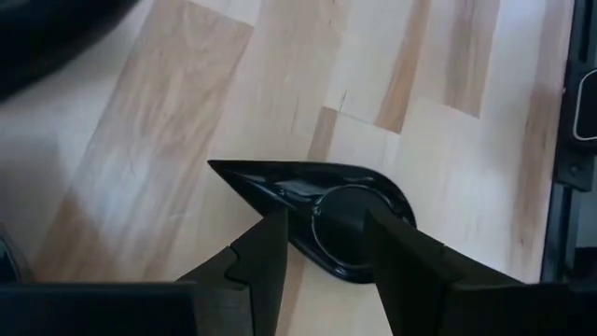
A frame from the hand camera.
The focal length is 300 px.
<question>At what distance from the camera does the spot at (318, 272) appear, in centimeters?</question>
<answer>around 13.5 cm</answer>
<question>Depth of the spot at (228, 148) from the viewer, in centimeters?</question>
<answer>around 13.6 cm</answer>
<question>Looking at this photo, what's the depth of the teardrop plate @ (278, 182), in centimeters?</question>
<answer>around 12.2 cm</answer>
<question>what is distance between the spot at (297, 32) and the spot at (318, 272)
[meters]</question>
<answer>around 0.117 m</answer>
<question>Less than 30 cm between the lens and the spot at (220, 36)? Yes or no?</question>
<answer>yes</answer>
